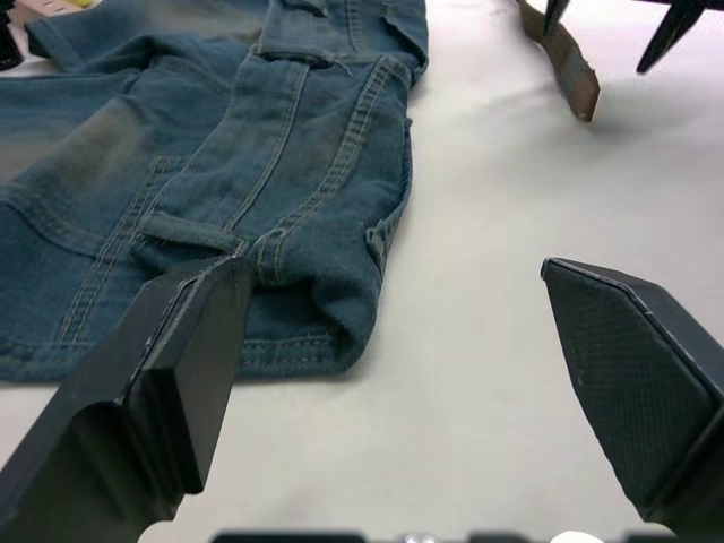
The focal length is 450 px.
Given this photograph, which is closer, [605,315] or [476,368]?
[605,315]

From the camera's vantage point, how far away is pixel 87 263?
7.70 inches

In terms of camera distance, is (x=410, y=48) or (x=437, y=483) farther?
(x=410, y=48)

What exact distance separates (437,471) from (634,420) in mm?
82

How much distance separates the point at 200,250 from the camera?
19.8 cm

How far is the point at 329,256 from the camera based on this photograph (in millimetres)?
188

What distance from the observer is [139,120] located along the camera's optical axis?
27.5 centimetres

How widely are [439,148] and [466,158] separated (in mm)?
20

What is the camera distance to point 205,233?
0.203 meters

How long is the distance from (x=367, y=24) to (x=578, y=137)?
0.224 metres

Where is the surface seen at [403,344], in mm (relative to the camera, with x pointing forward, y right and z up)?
(173, 17, -29)

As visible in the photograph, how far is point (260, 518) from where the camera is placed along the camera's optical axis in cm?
13.2

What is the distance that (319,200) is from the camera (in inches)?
8.72

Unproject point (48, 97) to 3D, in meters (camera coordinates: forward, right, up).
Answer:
(0.314, -0.222, 0.123)

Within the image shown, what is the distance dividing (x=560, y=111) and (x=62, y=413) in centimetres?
34.2

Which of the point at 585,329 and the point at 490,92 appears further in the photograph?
the point at 490,92

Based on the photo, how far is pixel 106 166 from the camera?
0.239 meters

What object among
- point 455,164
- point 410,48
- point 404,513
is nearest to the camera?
point 404,513

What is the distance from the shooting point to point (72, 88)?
324 millimetres

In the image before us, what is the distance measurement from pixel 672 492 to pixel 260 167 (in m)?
0.225

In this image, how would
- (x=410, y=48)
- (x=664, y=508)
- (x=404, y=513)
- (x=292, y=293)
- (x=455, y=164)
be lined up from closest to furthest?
(x=664, y=508), (x=404, y=513), (x=292, y=293), (x=455, y=164), (x=410, y=48)

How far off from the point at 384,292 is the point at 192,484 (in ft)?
0.440

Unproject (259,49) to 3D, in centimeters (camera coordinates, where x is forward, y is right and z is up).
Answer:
(32.1, -7.2, 16.0)
